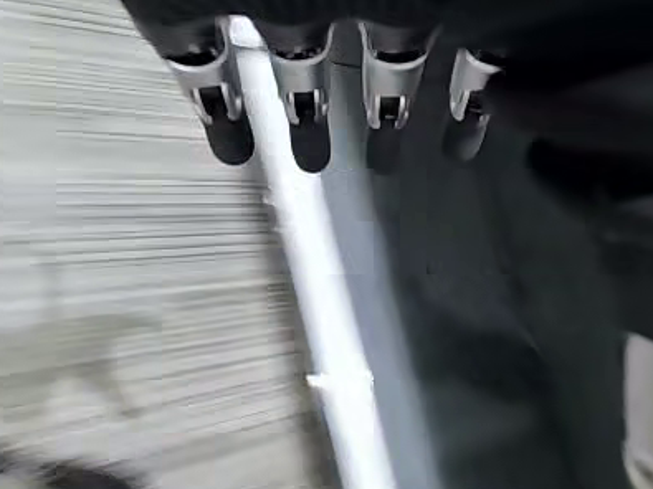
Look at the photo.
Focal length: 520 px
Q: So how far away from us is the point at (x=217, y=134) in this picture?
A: 0.168 metres
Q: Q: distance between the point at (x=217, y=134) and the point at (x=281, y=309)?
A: 0.558 metres
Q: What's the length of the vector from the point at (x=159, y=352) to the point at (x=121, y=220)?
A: 0.165 metres
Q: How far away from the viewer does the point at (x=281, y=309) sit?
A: 0.712 metres
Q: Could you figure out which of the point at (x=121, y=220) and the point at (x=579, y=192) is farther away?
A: The point at (x=121, y=220)
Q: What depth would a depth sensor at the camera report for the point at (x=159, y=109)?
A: 0.713 metres
